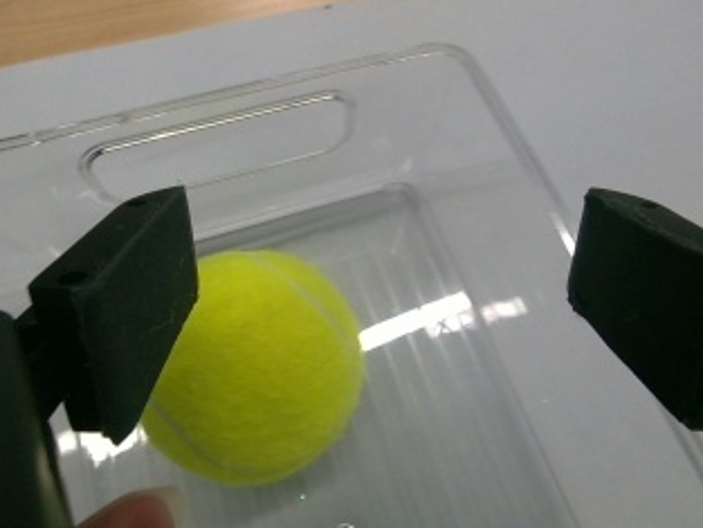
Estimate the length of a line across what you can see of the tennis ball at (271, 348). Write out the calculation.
True span ≈ 6.1 cm
Endpoints: (223, 481), (303, 263)
Span in the image = √((303 − 223)² + (481 − 263)²) = 232 px
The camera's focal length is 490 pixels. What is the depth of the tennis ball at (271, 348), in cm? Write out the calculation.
Depth = focal length × true span / span in the image = 490 × 6.1 / 232 = 12.9 cm
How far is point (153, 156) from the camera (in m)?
0.216
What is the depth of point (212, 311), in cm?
12.4
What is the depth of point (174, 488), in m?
0.162
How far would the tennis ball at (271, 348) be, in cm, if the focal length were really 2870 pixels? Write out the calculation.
Depth = focal length × true span / span in the image = 2870 × 6.1 / 232 = 75.5 cm
